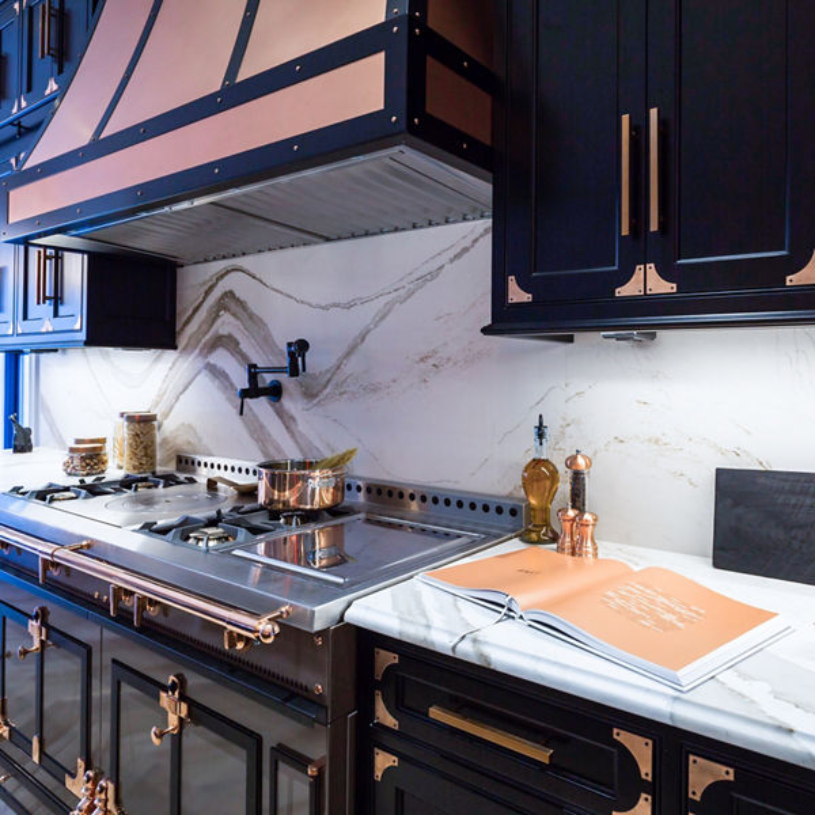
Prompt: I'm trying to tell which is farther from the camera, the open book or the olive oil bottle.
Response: I'd go with the olive oil bottle.

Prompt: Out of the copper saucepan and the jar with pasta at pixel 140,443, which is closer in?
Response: Pretty sure it's the copper saucepan.

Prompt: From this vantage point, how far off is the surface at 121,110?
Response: I'd estimate 225 cm.

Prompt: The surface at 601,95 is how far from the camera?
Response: The surface at 601,95 sits about 171 cm away.

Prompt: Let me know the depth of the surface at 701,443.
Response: Close to 189 cm.

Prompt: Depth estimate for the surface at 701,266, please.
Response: That's 160 cm.

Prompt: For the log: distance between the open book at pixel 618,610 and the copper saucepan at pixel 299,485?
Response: That's roughly 86 cm.

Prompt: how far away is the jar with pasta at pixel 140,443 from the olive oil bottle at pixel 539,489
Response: The distance is about 145 cm.

